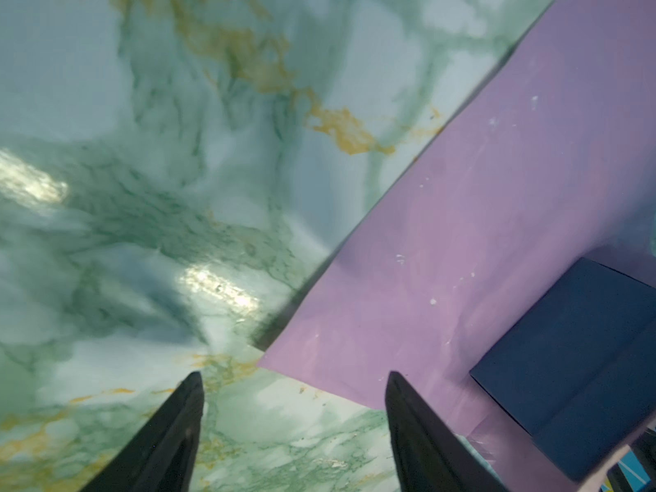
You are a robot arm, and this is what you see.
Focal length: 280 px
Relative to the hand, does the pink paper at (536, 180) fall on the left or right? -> right
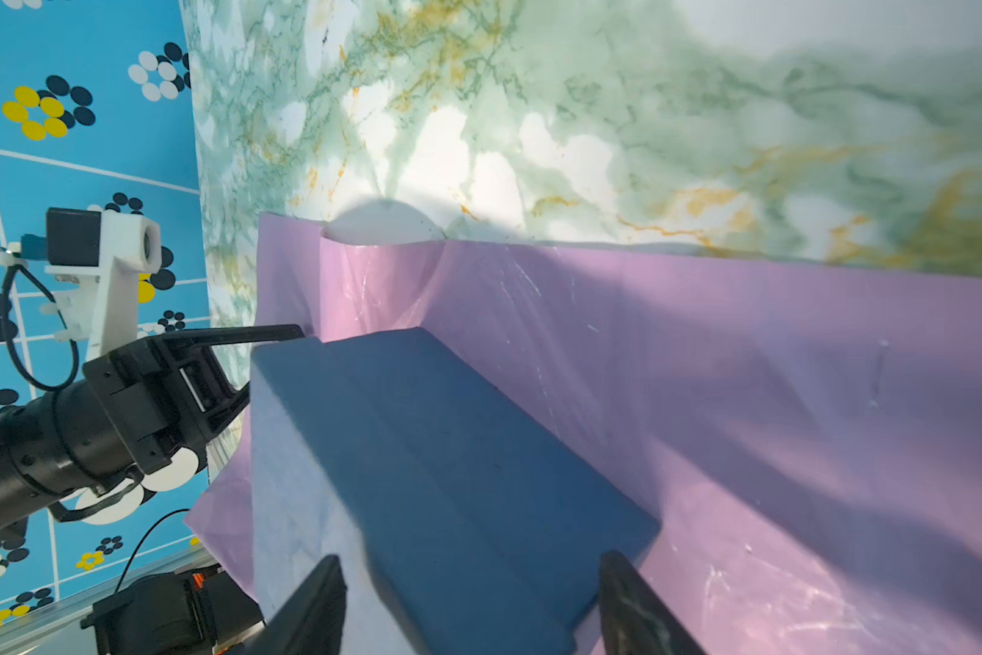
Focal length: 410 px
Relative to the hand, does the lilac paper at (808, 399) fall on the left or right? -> right
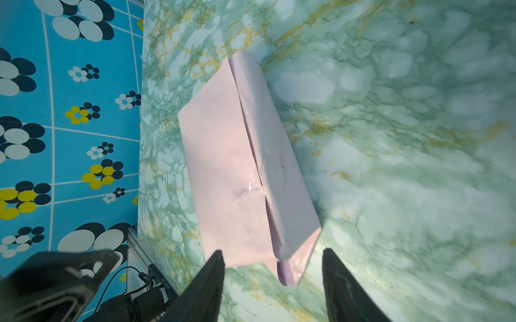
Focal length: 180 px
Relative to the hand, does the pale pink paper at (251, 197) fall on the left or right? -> left
